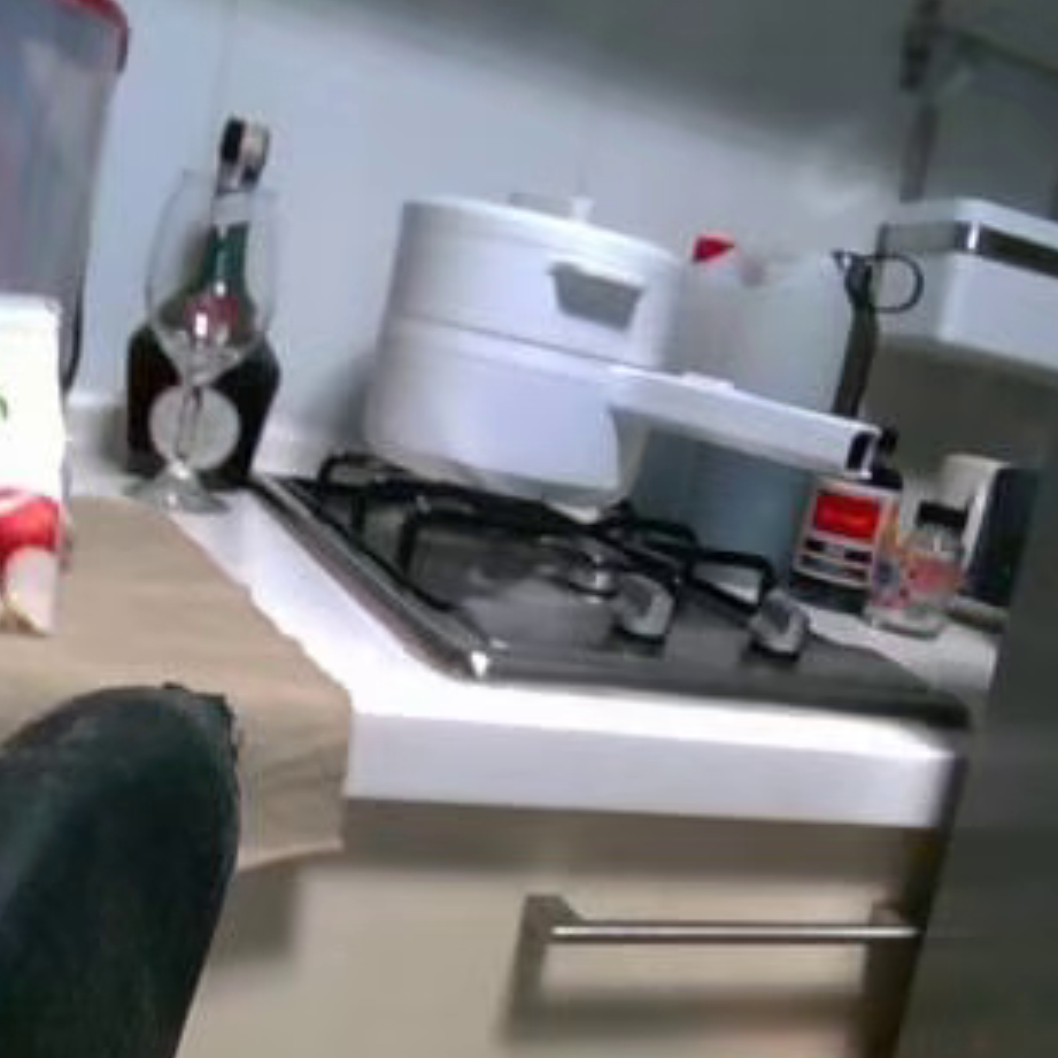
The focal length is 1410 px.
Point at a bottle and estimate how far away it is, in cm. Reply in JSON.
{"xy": [925, 556], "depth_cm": 98.9}
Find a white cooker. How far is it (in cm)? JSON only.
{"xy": [525, 380], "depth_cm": 85.0}
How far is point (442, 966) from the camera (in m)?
0.575
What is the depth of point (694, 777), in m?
0.585
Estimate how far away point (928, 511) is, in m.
1.004
